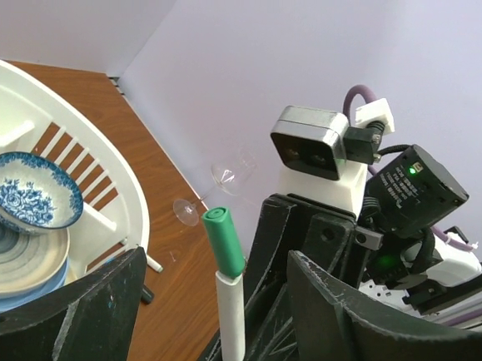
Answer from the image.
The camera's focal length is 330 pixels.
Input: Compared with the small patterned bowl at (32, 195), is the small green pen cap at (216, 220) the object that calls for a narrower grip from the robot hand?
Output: Yes
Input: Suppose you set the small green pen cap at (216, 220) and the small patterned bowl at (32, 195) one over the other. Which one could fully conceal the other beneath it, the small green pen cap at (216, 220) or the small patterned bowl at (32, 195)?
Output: The small patterned bowl
